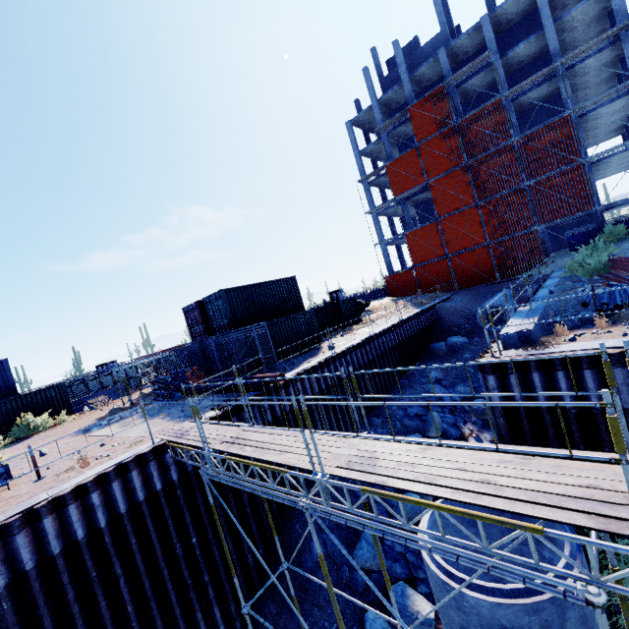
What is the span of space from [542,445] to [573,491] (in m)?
5.83

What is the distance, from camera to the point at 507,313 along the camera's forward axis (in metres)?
22.1

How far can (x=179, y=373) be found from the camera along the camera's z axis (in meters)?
18.3

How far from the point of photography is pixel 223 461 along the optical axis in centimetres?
1127

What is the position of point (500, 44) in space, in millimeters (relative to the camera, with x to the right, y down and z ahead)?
(18691, -27075, 31562)

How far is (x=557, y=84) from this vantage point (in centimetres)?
2792

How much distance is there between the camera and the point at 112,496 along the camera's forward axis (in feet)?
28.7

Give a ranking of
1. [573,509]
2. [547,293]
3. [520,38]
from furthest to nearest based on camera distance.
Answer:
[520,38]
[547,293]
[573,509]

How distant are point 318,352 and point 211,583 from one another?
1135 cm

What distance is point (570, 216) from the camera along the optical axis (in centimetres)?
2636

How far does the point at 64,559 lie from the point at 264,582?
673 centimetres

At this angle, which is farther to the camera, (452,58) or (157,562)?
(452,58)

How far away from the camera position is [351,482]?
540 inches

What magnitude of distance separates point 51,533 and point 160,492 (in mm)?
2555

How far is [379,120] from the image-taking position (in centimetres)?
3684

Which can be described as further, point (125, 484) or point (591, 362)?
point (125, 484)

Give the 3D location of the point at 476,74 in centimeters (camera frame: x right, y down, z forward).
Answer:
(1554, -2310, 3023)

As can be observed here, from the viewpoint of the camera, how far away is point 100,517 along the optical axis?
8438mm

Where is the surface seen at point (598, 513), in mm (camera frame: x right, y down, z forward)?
(2796, 1963, 3102)

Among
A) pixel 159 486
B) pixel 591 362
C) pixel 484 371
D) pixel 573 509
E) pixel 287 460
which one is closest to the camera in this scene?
pixel 573 509

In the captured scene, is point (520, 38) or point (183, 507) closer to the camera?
point (183, 507)

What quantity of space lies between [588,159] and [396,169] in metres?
16.5

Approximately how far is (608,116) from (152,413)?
140 ft
